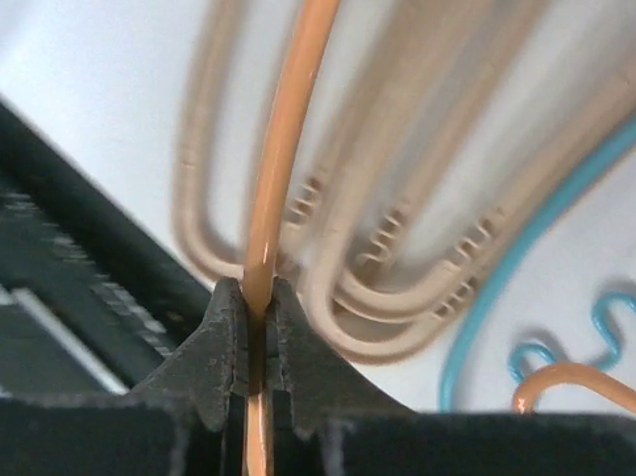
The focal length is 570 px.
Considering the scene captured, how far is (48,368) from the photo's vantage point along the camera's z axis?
0.364 metres

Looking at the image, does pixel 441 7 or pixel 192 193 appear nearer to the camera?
pixel 441 7

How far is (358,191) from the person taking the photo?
0.310 metres

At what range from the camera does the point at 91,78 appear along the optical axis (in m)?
0.341

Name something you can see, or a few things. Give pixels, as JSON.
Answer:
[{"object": "orange hanger", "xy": [302, 108]}, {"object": "blue hanger", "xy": [568, 190]}]

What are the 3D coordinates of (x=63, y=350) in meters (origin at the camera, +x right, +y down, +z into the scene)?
(-0.168, 0.074, 0.361)

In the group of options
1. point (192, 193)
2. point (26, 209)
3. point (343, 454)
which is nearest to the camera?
point (343, 454)

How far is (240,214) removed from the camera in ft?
1.088

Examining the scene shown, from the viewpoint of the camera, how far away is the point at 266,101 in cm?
32.1

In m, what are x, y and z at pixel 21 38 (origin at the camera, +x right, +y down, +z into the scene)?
(-0.192, -0.129, 0.347)

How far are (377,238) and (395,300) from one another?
3.5 centimetres

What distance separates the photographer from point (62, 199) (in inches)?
14.51

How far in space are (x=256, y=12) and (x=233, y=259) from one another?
0.142m

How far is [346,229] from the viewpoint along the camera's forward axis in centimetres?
30.8

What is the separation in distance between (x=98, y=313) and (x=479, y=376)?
23.3 cm

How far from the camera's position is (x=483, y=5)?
0.286m

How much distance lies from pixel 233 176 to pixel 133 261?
9.1cm

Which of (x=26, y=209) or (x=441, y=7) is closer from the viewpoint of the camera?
(x=441, y=7)
